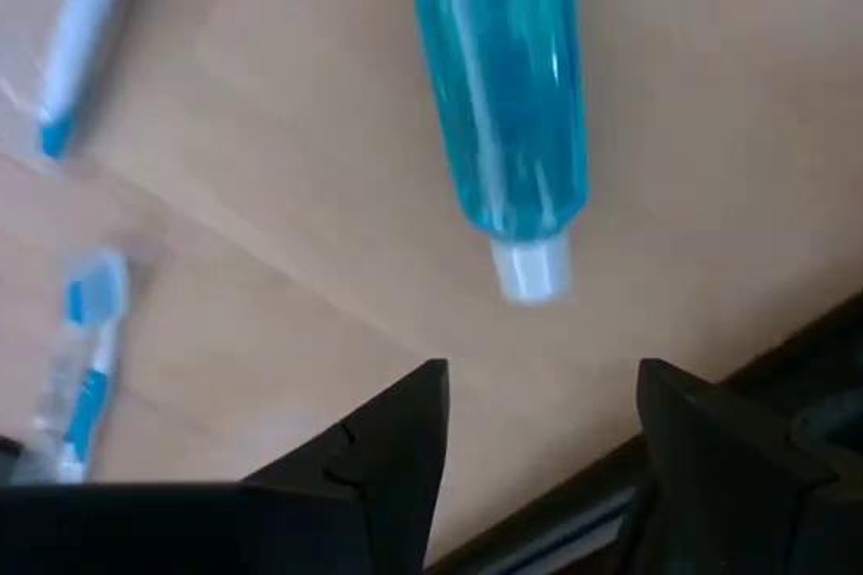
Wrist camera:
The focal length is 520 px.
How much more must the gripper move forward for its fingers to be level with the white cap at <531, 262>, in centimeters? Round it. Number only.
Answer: 7
